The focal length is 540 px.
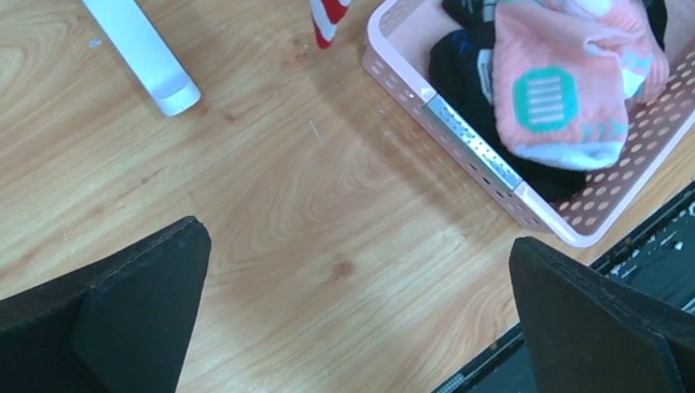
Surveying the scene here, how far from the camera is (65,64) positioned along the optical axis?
0.39 metres

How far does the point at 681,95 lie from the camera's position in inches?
15.58

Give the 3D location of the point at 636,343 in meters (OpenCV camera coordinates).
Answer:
(0.044, 0.022, 0.081)

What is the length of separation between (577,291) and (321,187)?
31.4cm

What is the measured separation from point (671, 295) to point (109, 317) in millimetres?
477

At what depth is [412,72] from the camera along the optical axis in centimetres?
33.9

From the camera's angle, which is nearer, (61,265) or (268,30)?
(61,265)

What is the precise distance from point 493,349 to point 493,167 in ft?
0.53

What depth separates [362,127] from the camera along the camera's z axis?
1.370 ft

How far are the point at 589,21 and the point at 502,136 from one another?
10.0cm

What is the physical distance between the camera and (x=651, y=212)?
17.85 inches

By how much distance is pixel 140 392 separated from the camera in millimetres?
111

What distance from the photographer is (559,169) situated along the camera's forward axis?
0.41 m

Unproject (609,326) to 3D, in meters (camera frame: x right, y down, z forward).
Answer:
(0.044, 0.022, 0.090)

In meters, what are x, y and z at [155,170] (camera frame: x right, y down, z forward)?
(-0.139, -0.019, 0.391)

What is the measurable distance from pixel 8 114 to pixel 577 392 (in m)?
0.41

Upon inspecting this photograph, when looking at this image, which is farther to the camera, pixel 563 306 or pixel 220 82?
pixel 220 82

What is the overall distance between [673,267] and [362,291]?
26.8cm

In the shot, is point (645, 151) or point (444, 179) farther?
point (444, 179)

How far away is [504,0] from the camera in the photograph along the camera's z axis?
0.40m

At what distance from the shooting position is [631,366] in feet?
0.27
